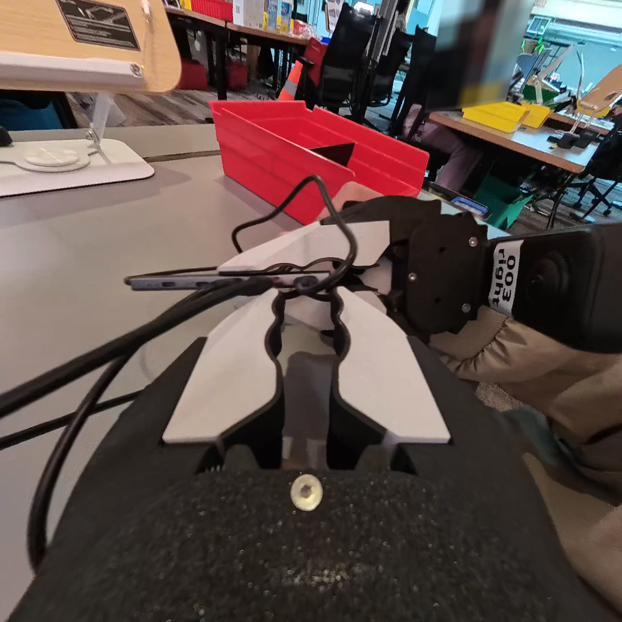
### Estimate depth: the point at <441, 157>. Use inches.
70.7 in

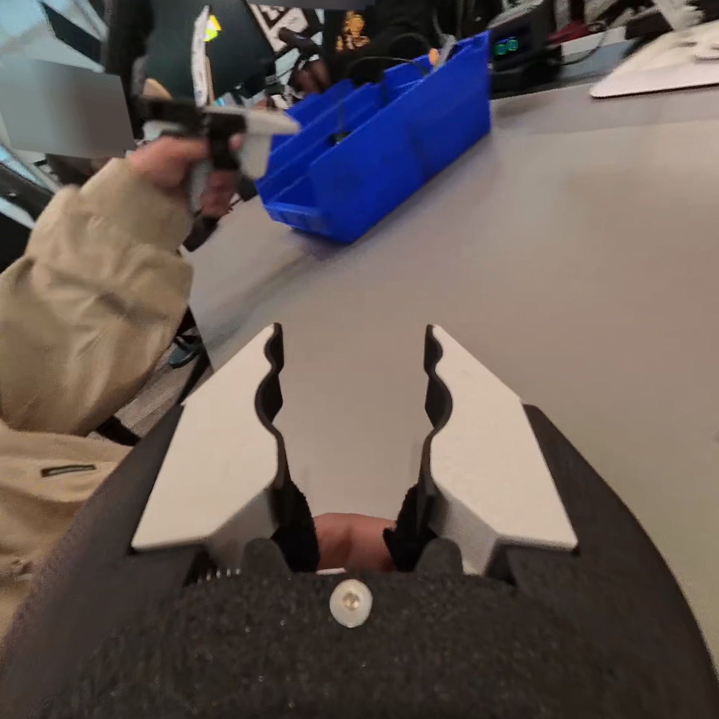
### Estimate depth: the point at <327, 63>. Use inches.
53.0 in

